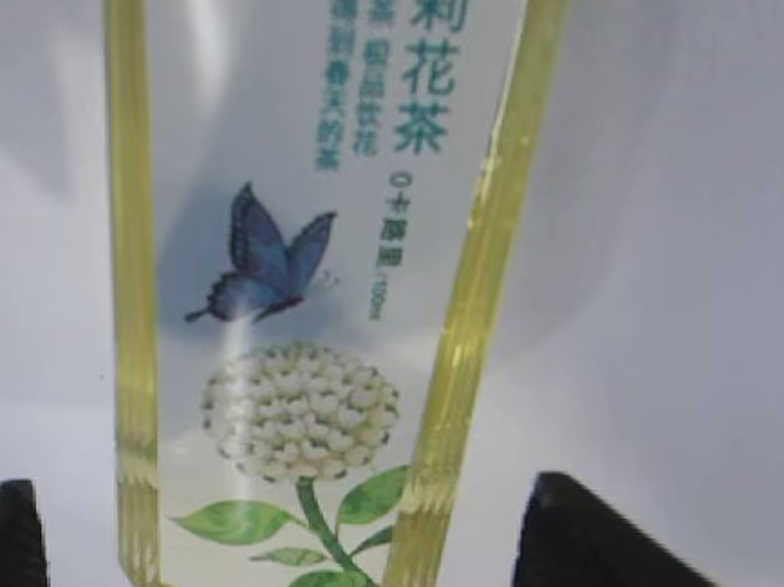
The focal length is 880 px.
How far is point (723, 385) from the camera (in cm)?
19.7
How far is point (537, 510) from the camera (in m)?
0.110
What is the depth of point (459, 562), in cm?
22.9
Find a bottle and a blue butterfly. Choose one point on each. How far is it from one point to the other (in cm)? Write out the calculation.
Bottle: at (327, 83), depth: about 10.3 cm
Blue butterfly: at (268, 282), depth: about 11.8 cm
Offset in the image plane: about 2.4 cm
Depth offset = 11.8 - 10.3 = 1.5 cm
Straight-line distance = sqrt(offset in the image plane^2 + depth offset^2) = sqrt(2.4^2 + 1.5^2) = 2.8 cm
